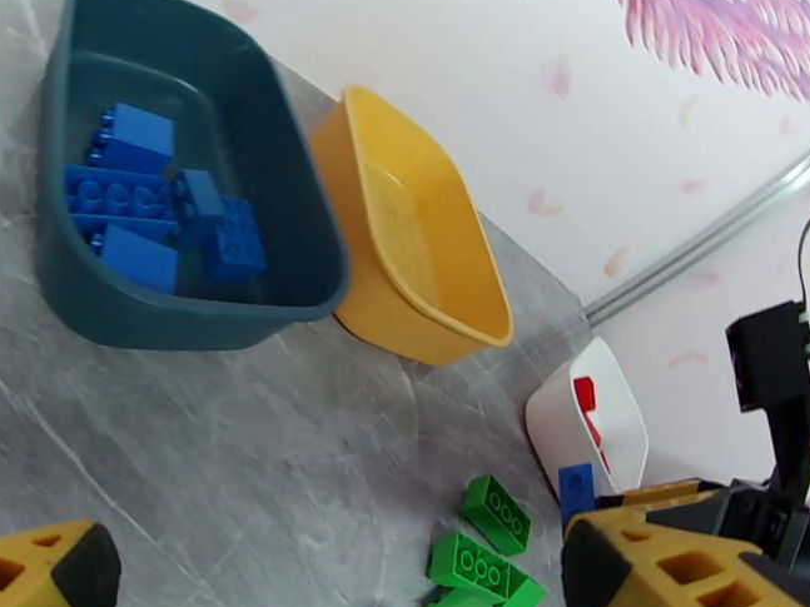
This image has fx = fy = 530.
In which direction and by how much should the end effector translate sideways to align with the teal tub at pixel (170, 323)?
7.2 cm to the left or so.

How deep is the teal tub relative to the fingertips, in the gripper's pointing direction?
About 12.1 cm, forward only.

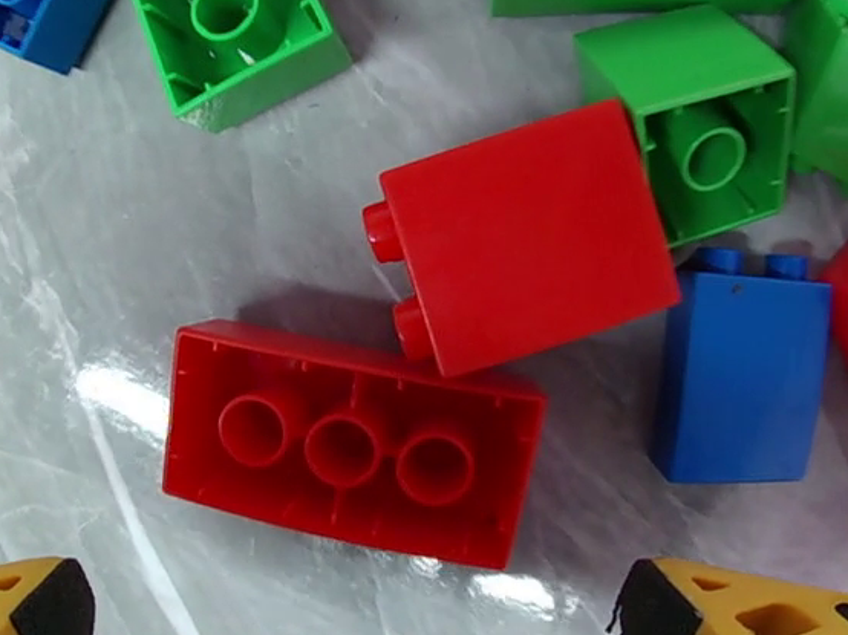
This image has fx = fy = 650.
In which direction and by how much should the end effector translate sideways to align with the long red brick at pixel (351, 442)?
0.2 cm to the left or so.

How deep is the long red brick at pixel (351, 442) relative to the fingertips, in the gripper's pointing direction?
About 2.8 cm, forward only.

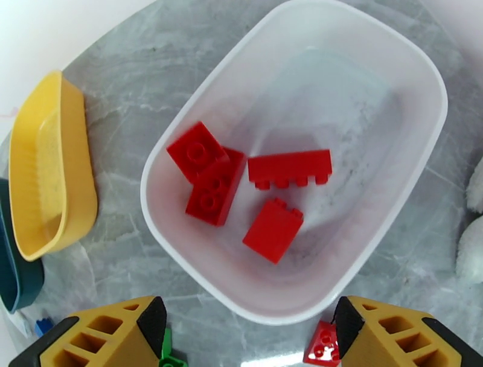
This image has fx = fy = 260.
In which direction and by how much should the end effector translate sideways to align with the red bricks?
1.7 cm to the right or so.

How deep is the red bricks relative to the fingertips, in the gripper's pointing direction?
About 9.0 cm, forward only.

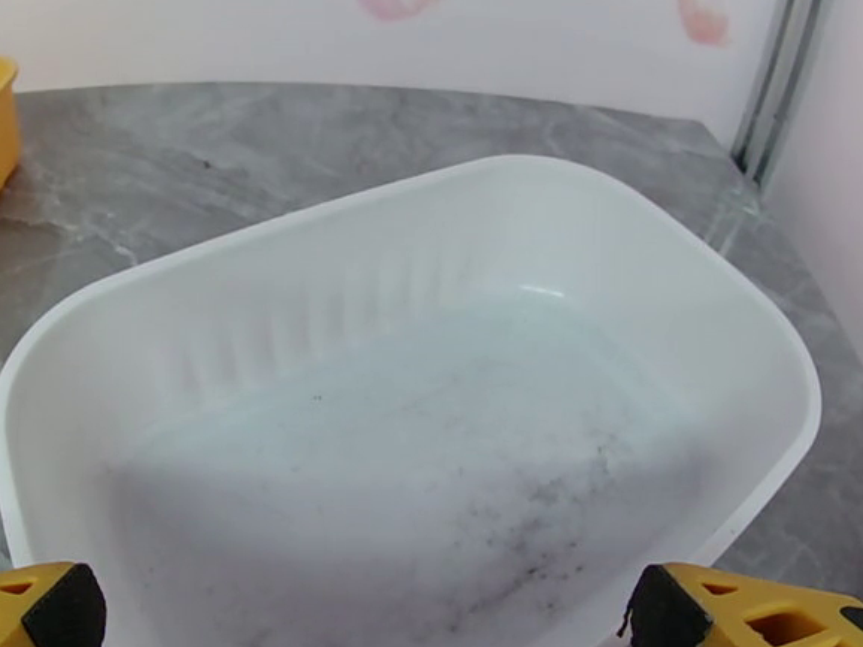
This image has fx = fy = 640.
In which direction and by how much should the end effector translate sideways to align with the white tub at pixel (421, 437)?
1.9 cm to the right or so.

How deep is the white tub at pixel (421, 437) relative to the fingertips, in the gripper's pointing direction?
About 11.8 cm, forward only.

